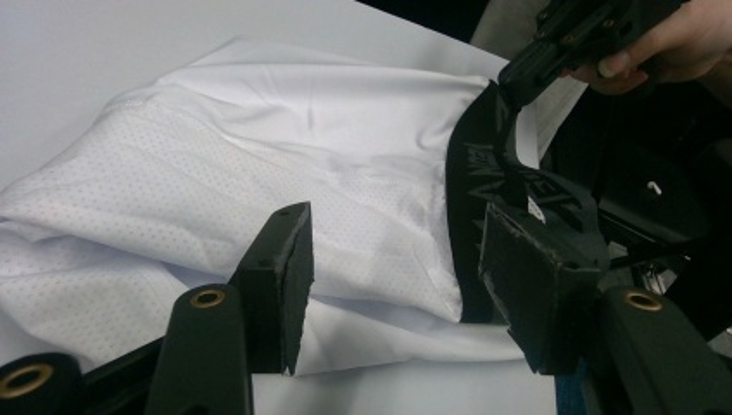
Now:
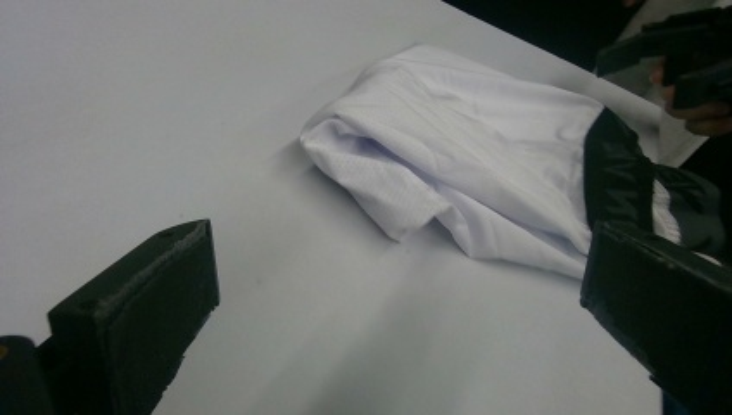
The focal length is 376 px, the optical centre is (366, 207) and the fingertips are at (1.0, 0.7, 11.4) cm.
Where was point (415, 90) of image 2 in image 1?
[185, 126]
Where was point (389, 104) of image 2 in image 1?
[119, 170]
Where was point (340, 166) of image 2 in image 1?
[28, 305]
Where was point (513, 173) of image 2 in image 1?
[349, 224]
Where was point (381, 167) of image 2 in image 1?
[111, 285]
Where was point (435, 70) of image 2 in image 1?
[250, 71]
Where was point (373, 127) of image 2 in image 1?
[82, 222]
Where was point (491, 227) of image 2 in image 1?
[312, 332]
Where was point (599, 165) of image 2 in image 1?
[463, 186]
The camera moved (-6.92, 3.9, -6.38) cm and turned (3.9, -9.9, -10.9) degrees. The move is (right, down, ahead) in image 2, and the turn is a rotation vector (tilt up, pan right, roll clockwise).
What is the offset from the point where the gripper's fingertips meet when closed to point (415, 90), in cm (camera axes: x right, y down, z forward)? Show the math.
Same point in image 1: (185, 126)
Lens distortion: small
With the camera's turn undone = (185, 126) rotated by (-3.9, 9.9, 10.9) degrees = (276, 132)
Parallax in x = 276 - 415 = -139 px
Pixels from centre = 276 - 366 = -90 px
Depth = (focal length × move right - pixels from centre × move ahead) / parallax = (376 × (-6.92) - (-90) × (-6.38)) / (-139) = (-2601.92 - 574.2) / (-139) = -3176.12 / (-139) = 22.8 cm
Right of the camera = (x - centre x) × depth / focal length = (415 - 366) × 22.8 / 376 = 3.0 cm
Down from the camera = (y - centre y) × depth / focal length = (90 - 207) × 22.8 / 376 = -7.1 cm
Offset = (right, down, depth) - fingertips = (3.0, -7.1, 22.8) - (1.0, 0.7, 11.4) = (2.0, -7.8, 11.4) cm
If I closed now, would that point be between the fingertips? no
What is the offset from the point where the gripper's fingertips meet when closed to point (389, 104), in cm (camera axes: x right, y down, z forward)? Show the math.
Same point in image 1: (119, 170)
Lens distortion: small
With the camera's turn undone = (119, 170) rotated by (-3.9, 9.9, 10.9) degrees = (212, 162)
Parallax in x = 212 - 389 = -177 px
Pixels from centre = 212 - 366 = -154 px
Depth = (focal length × move right - pixels from centre × move ahead) / parallax = (376 × (-6.92) - (-154) × (-6.38)) / (-177) = (-2601.92 - 982.52) / (-177) = -3584.44 / (-177) = 20.3 cm
Right of the camera = (x - centre x) × depth / focal length = (389 - 366) × 20.3 / 376 = 1.2 cm
Down from the camera = (y - centre y) × depth / focal length = (104 - 207) × 20.3 / 376 = -5.6 cm
Offset = (right, down, depth) - fingertips = (1.2, -5.6, 20.3) - (1.0, 0.7, 11.4) = (0.2, -6.3, 8.9) cm
If I closed now, would that point be between the fingertips? no
